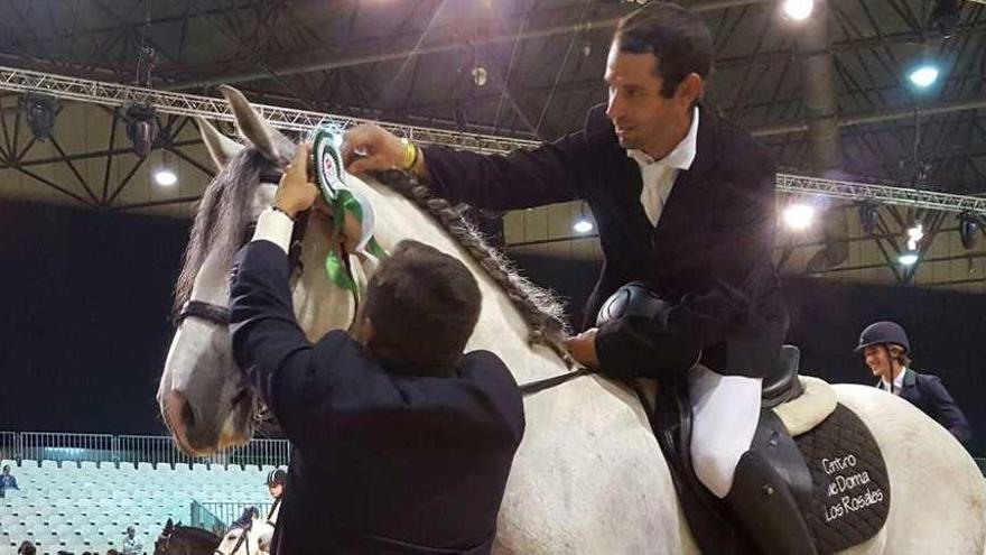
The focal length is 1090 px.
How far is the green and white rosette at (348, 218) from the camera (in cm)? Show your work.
Edges: (336, 125), (357, 293)
True size: about 29.9 cm
Size in the image = sqrt((357 - 336)^2 + (293 - 125)^2) = 169 px
Distance from the camera = focal length * true size / size in the image = 1090 * 29.9 / 169 = 192.8 cm
